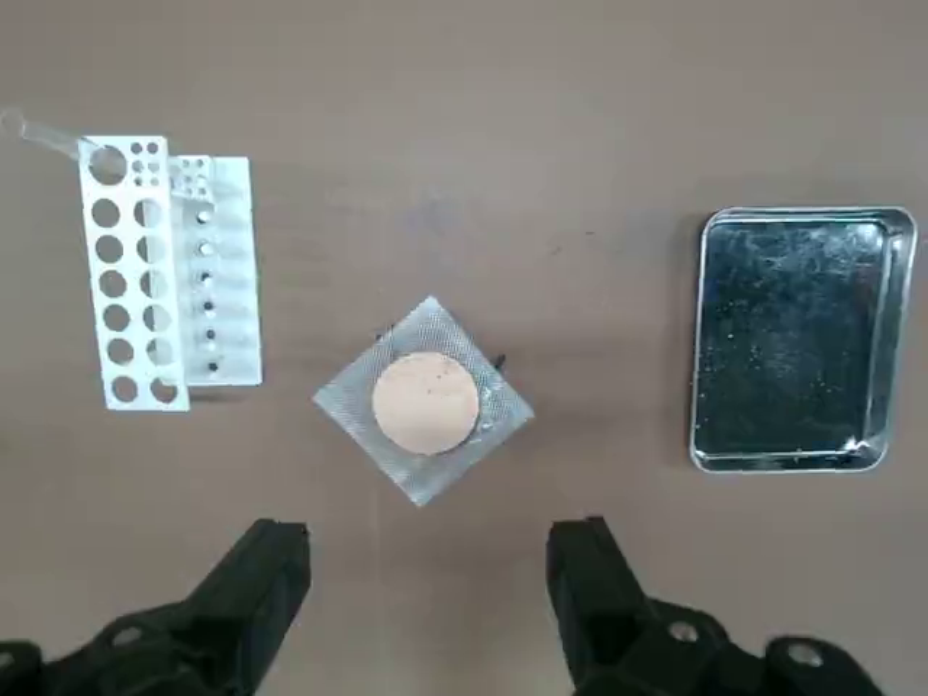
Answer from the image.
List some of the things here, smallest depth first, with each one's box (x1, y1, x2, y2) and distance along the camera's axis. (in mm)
1. white test tube rack: [0, 109, 262, 412]; 447 mm
2. metal tray: [690, 207, 916, 473]; 558 mm

